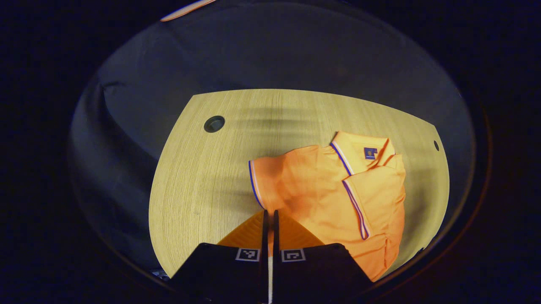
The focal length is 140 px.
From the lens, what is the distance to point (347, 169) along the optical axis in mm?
236

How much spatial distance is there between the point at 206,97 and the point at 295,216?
1.465 ft

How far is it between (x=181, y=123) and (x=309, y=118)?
35.6cm

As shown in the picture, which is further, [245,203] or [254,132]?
[254,132]

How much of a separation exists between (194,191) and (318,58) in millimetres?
435

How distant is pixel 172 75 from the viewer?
0.883 ft

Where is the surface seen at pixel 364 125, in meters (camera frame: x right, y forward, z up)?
(0.247, 0.286, 0.092)

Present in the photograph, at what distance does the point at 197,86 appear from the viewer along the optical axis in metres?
0.343

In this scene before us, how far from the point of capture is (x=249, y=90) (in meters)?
0.362

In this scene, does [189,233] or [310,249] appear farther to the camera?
[189,233]

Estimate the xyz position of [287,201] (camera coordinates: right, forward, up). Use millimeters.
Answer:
(29, 213, -87)

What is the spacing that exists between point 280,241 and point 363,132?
1.078 feet

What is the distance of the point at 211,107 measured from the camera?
0.344 m

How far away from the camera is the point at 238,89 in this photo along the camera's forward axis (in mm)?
367

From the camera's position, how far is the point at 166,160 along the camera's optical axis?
0.275m

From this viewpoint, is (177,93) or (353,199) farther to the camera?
(177,93)

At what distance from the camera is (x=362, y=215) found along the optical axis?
0.184 meters
